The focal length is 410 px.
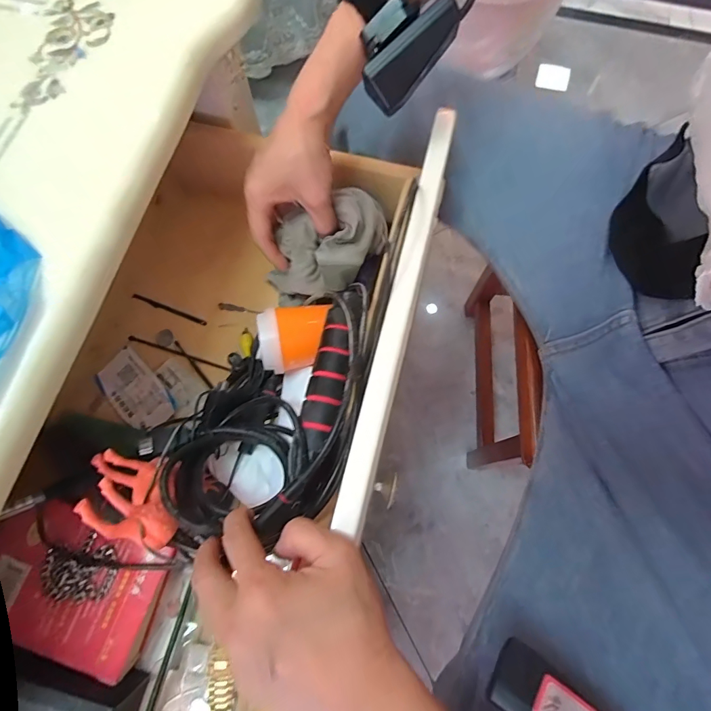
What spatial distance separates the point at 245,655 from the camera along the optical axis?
0.641 ft

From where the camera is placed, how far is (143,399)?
40.4cm

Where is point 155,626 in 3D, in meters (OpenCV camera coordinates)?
(-0.162, 0.220, 0.331)

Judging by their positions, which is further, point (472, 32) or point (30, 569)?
point (472, 32)

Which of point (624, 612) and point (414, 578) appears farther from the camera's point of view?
point (414, 578)

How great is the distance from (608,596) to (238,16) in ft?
1.574

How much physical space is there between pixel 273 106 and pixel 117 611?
40.70 inches

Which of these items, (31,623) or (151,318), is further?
(151,318)

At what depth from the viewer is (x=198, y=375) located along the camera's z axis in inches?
16.37

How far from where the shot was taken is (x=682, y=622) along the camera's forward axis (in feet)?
0.719

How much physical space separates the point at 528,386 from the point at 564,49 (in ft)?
3.327

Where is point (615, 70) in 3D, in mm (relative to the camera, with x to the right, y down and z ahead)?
(624, -684, 978)

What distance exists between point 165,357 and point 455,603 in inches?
22.23

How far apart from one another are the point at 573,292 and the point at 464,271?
47.4 centimetres

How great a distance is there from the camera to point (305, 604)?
7.96 inches

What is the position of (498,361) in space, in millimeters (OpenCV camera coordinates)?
(265, 12, 760)

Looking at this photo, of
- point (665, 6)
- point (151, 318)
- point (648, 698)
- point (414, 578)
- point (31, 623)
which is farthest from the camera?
point (665, 6)

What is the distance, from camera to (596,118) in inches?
14.08

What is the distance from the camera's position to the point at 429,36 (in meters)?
0.263

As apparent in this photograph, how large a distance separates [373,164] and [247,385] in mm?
248

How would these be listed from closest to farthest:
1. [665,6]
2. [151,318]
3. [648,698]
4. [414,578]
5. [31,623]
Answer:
[648,698]
[31,623]
[151,318]
[414,578]
[665,6]

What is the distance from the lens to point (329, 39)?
11.00 inches

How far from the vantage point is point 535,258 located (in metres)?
0.359
